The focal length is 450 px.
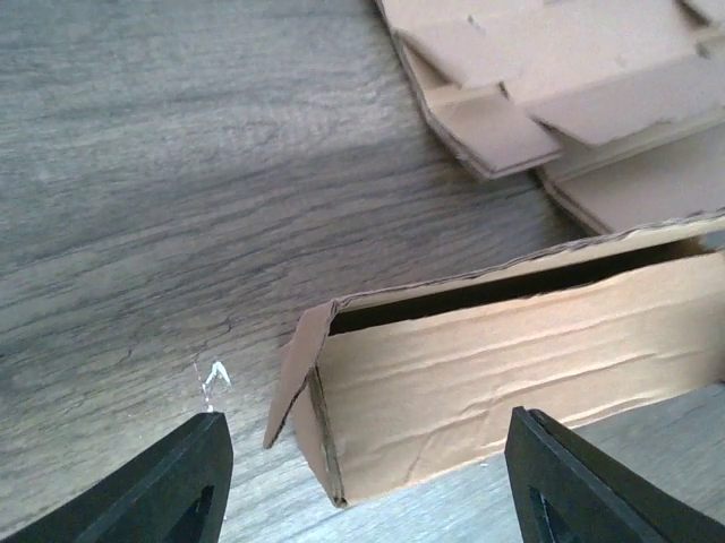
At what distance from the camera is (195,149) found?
0.228 metres

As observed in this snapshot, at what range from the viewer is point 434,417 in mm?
140

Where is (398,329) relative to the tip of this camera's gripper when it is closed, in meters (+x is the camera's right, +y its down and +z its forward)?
(0.009, -0.017, 0.046)

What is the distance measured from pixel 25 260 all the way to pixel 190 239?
0.071m

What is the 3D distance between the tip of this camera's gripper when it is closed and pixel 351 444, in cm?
3.9

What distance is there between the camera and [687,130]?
1.019 feet

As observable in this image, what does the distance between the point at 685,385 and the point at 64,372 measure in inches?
10.00

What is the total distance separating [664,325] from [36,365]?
25.9 cm

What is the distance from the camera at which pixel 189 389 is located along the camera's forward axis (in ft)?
0.674

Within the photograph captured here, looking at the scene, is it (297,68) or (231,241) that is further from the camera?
(297,68)

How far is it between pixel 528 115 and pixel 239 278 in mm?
194

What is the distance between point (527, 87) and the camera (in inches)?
10.98

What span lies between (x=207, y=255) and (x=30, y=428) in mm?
104

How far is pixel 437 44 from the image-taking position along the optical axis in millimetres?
253

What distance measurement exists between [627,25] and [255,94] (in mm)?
270

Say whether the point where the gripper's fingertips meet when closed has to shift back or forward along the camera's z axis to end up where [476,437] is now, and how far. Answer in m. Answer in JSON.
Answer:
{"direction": "forward", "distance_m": 0.044}

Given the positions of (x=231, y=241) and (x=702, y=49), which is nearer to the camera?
(x=231, y=241)

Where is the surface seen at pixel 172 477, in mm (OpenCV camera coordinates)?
(-31, 32, 70)

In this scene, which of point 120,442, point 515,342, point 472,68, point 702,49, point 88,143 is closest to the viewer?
point 515,342

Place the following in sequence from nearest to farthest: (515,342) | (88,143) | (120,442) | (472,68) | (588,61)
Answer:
(515,342) < (120,442) < (88,143) < (472,68) < (588,61)

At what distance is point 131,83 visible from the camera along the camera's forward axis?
226mm

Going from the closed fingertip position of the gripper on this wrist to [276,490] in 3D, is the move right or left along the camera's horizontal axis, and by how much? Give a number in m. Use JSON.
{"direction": "left", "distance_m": 0.043}

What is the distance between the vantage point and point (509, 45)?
28.2 centimetres

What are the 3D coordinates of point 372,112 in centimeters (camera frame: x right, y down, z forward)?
(0.3, -9.5, 25.9)

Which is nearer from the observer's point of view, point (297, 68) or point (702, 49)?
point (297, 68)

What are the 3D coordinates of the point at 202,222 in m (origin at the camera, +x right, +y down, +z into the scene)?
(-0.083, -0.027, 0.222)

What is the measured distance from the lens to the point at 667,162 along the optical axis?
29.0 cm
